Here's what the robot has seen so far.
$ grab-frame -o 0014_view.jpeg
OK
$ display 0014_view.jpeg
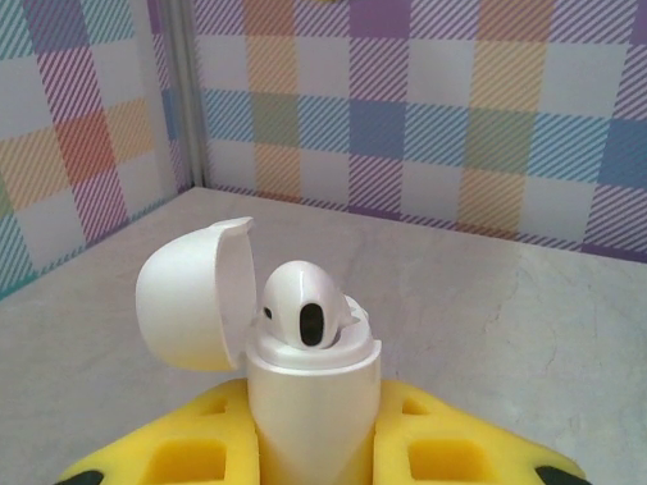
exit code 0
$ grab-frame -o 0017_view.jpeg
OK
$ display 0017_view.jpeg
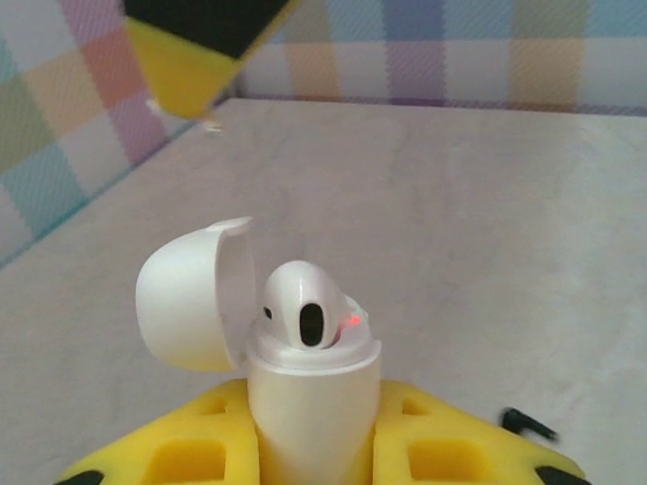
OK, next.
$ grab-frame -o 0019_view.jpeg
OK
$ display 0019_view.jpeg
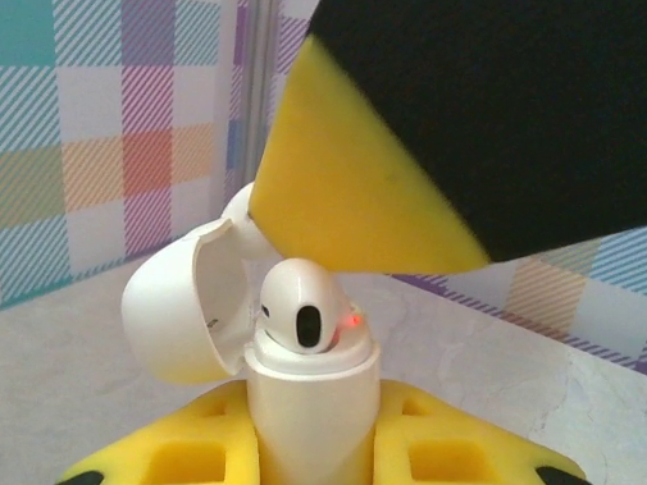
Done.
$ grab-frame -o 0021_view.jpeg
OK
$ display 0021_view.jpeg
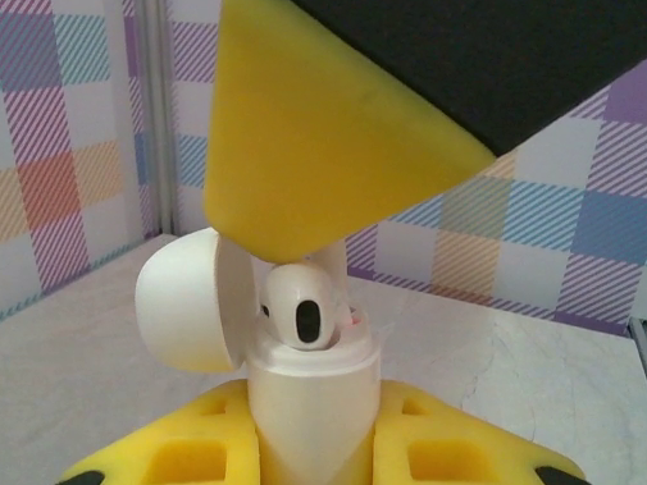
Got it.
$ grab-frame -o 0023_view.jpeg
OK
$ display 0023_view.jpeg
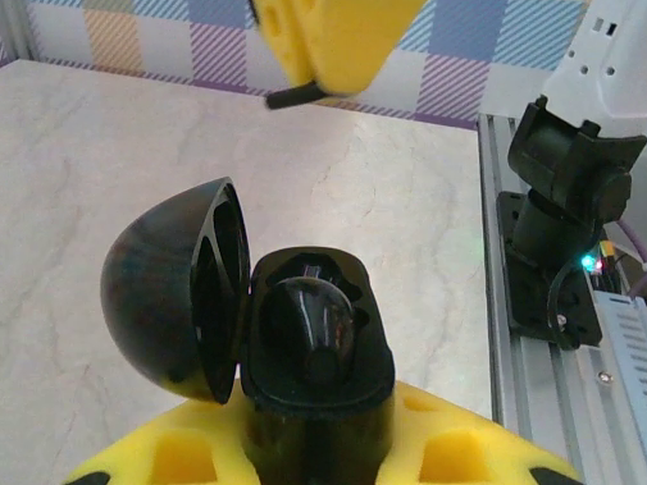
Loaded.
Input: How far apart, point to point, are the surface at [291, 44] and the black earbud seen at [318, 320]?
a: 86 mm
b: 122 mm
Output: b
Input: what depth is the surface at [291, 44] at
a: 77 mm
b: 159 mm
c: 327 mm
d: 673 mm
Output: b
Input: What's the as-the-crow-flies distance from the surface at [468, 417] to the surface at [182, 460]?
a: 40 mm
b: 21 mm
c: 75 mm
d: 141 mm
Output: a
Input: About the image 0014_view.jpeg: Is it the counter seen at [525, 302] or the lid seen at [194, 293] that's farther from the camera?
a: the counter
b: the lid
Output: a
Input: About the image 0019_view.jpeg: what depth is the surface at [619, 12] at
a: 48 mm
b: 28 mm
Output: a
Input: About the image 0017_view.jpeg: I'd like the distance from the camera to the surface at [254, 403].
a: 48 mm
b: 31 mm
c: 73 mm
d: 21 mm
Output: c
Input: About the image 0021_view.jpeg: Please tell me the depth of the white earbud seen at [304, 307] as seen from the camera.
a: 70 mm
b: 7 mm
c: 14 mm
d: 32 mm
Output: a
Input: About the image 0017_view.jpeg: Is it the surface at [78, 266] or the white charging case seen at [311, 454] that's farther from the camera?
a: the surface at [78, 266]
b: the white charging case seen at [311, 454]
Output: a
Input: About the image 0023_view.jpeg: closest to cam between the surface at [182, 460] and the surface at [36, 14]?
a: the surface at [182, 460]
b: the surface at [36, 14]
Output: a
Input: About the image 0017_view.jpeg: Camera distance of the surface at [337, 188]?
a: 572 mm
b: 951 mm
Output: a
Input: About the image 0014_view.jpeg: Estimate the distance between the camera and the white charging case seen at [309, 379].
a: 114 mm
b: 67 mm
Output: b
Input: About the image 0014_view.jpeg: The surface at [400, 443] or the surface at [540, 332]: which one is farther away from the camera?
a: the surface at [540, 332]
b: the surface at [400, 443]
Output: a
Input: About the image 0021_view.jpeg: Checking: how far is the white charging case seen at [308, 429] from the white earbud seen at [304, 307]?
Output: 16 mm
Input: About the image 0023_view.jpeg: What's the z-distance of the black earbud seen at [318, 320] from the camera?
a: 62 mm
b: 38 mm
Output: a
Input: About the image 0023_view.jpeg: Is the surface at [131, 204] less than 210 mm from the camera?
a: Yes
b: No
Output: b
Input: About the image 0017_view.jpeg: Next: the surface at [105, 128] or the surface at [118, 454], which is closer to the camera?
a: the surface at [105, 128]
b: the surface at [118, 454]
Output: b
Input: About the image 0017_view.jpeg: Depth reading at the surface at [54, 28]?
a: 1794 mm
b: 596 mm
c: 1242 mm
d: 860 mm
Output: b
